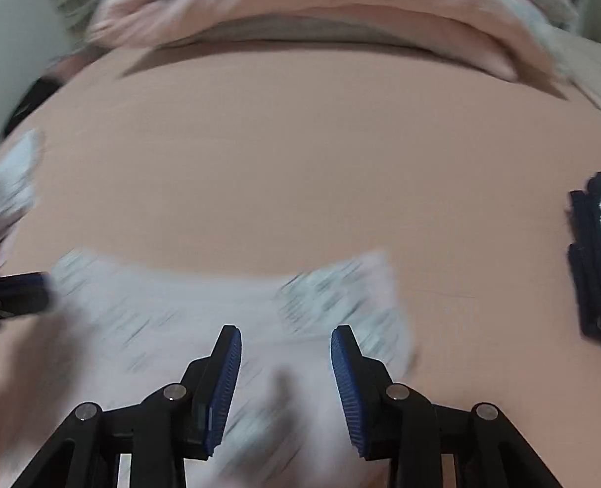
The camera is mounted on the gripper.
Give the depth of the spot at 479,335 relative to the camera. (in centimeters)

15.1 centimeters.

How far away does the spot at 288,346 sit from the point where this was shot (centimeters)?

16.5 centimeters.

What's the depth of the spot at 431,243 in this frame (centimeters)?

19.2 centimeters.

The spot at 70,361 — depth (centimeters)?

16.7 centimeters.

How do the spot at 152,313 and the spot at 309,374 compare, which is closer to the camera?

The spot at 309,374.

What distance separates the spot at 423,304 from the camera (centimeters)?

16.8 centimeters.

